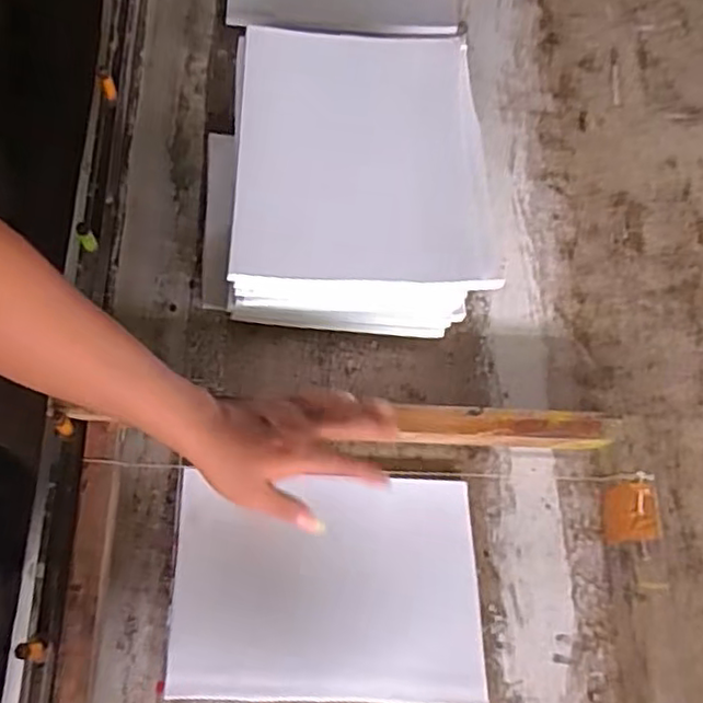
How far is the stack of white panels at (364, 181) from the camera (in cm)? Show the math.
Edges: (362, 36), (362, 332)
True span ~ 29.8 cm
Apparent span = 332 - 36 = 296 px
Focal length ~ 690 px
Depth = focal length * true span / apparent span = 690 * 29.8 / 296 = 69.5 cm
